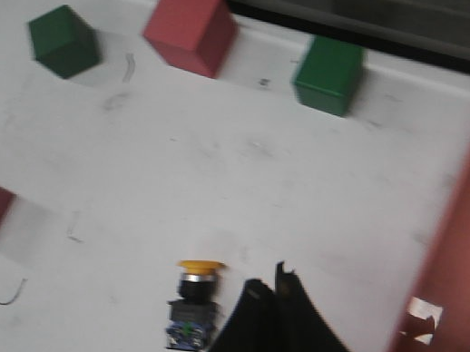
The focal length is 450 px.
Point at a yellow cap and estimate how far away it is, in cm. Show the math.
Location: (193, 268)
Endpoints: (184, 267), (220, 267)
Apparent span = 220 - 184 = 36 px
True span ≈ 3.4 cm
Distance from the camera = focal length * true span / apparent span = 450 * 3.4 / 36 = 42.5 cm
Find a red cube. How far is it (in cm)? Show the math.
Location: (191, 28)
Endpoints: (154, 10), (230, 46)
Apparent span = sqrt((230 - 154)^2 + (46 - 10)^2) = 84 px
True span ≈ 7.9 cm
Distance from the camera = focal length * true span / apparent span = 450 * 7.9 / 84 = 42.3 cm
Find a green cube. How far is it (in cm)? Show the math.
Location: (64, 44)
Endpoints: (34, 56), (92, 29)
Apparent span = sqrt((92 - 34)^2 + (56 - 29)^2) = 64 px
True span ≈ 6.9 cm
Distance from the camera = focal length * true span / apparent span = 450 * 6.9 / 64 = 48.5 cm
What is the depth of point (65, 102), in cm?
49.5
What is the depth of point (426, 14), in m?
0.333
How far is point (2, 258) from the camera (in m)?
0.470
